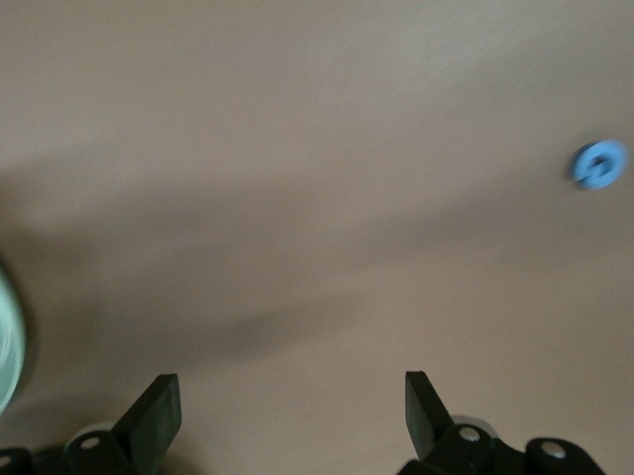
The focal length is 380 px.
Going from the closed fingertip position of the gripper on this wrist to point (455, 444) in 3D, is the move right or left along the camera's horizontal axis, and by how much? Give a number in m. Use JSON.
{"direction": "right", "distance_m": 0.047}

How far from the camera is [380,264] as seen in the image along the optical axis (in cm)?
28.5

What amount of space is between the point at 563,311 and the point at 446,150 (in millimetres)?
164

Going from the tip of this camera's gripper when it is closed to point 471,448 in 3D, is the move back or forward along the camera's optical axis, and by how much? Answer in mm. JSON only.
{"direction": "back", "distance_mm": 66}

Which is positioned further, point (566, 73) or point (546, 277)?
point (546, 277)

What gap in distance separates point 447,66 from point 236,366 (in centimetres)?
26.7

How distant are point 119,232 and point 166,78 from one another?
11.0 centimetres

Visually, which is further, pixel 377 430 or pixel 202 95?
pixel 377 430

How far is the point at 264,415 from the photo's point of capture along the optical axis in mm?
317

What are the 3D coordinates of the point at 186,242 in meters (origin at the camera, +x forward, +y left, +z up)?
(0.274, 0.095, -0.003)

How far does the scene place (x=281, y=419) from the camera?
0.319 m

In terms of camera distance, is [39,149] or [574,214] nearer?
[39,149]

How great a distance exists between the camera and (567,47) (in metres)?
0.250

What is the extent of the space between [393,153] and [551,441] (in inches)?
7.86

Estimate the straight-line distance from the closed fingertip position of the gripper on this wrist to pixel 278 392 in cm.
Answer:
16.3

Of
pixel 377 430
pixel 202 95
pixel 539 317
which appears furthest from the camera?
pixel 377 430

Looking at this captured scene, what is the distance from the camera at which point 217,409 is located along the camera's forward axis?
1.027 ft

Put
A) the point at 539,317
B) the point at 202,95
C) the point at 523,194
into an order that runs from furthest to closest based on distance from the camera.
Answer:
the point at 539,317 → the point at 523,194 → the point at 202,95

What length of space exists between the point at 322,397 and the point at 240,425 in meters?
0.073

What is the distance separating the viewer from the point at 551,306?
0.301m

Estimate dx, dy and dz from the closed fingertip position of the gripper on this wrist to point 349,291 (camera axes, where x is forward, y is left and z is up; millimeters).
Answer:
(126, -34, 20)

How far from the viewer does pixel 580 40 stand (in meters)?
0.249

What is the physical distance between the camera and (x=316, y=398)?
1.032 ft

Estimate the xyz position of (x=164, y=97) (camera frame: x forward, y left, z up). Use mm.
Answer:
(247, 100, 92)

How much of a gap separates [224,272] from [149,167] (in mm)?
89

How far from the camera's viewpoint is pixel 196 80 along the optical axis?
245 mm

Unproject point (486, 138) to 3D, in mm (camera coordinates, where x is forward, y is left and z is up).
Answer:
(263, -116, 70)
